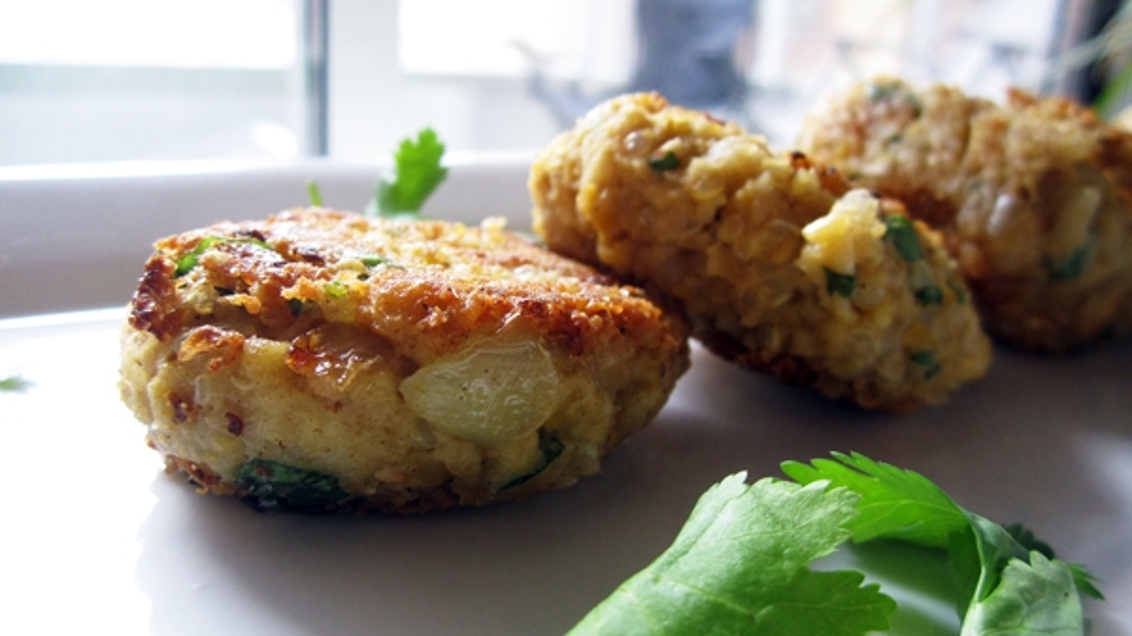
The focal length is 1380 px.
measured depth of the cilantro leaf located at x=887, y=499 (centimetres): 14.7
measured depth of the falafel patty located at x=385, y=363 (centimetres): 14.4
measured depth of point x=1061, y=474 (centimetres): 17.9
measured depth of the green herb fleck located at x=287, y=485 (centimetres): 14.5
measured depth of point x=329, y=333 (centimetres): 14.5
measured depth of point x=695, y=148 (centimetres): 17.8
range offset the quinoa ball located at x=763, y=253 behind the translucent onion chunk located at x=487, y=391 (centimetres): 3.0
